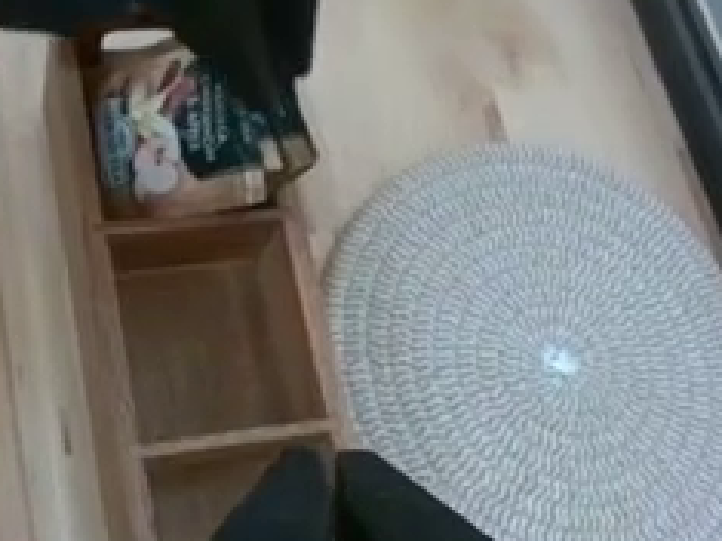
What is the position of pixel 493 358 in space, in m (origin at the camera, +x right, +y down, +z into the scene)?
(0.051, 0.035, 0.405)

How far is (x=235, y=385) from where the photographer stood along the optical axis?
1.190ft

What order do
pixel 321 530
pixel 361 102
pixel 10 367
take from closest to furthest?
pixel 321 530, pixel 10 367, pixel 361 102

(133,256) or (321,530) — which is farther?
(133,256)

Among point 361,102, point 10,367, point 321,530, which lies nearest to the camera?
point 321,530

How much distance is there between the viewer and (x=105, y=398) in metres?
0.315

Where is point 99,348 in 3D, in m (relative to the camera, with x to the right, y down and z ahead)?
(-0.086, 0.026, 0.320)

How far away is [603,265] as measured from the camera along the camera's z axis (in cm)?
44.2

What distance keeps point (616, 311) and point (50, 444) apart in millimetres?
239

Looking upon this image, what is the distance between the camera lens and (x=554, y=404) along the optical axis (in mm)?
406

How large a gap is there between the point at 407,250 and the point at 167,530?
151mm

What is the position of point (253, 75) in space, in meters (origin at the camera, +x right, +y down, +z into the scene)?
(-0.035, -0.061, 0.313)

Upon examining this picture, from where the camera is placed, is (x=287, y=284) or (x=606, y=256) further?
(x=606, y=256)

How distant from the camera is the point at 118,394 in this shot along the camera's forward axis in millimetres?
306

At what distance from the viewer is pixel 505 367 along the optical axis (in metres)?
0.405

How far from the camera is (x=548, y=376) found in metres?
0.410

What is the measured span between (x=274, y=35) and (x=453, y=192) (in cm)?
12.7

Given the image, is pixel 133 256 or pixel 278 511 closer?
pixel 278 511

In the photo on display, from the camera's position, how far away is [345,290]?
1.297ft

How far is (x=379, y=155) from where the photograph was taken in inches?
17.14

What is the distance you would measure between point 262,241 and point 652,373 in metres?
0.175

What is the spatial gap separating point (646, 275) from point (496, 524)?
0.137 meters

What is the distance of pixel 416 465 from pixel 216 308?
0.310ft
